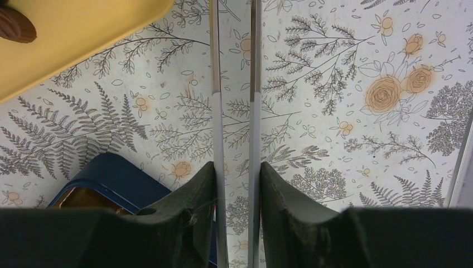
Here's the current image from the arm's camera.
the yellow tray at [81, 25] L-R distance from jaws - Left 135 mm.
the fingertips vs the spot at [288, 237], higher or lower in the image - Higher.
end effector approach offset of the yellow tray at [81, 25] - 124 mm.
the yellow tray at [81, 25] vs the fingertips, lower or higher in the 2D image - Higher.
